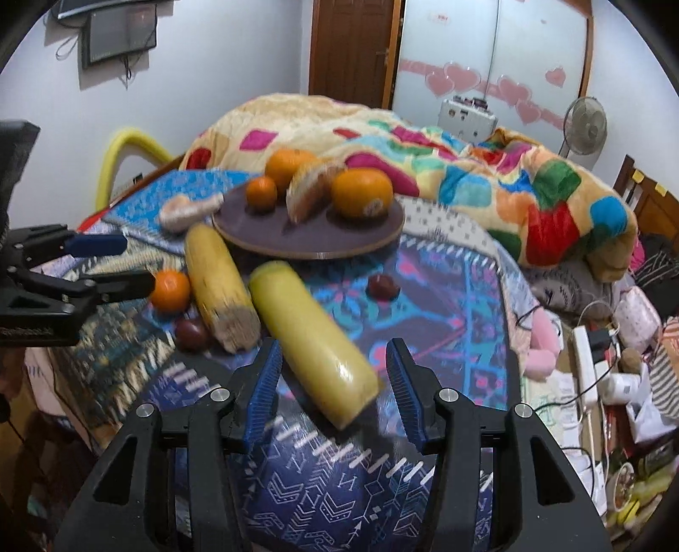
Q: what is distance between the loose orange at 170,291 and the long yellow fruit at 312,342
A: About 10.7 cm.
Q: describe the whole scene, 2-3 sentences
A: Black gripper fingers reach over a blue patterned cloth with long yellow fruit-like items, some small dark round items and a dark plate holding orange fruit. Another black gripper comes in from the left beside an orange fruit. Behind are a colorful rumpled blanket, a fan and a door, with a pile of clutter on the right.
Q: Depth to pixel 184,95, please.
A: About 105.6 cm.
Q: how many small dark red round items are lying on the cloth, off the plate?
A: Two
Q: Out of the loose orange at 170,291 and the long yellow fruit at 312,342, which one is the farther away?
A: The loose orange.
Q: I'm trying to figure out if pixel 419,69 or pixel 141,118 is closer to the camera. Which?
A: Pixel 141,118.
